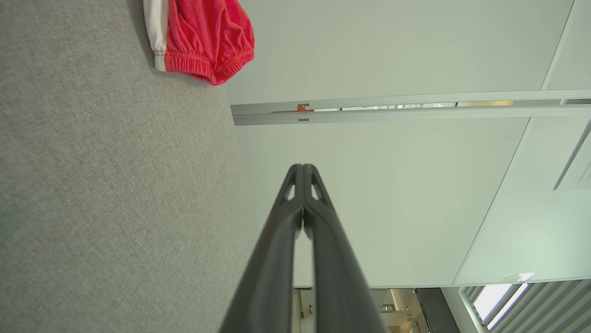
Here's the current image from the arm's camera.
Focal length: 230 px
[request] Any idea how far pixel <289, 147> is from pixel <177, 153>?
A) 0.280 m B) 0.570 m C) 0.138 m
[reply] B
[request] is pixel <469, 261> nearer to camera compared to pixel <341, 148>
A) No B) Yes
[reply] A
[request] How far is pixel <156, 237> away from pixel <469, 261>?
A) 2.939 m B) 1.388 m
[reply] B
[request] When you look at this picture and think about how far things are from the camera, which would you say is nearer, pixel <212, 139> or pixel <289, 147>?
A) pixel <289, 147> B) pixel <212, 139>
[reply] B
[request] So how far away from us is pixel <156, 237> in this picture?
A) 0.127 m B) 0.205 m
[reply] B
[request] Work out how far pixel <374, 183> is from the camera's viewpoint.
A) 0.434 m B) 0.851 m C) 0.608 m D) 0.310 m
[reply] B
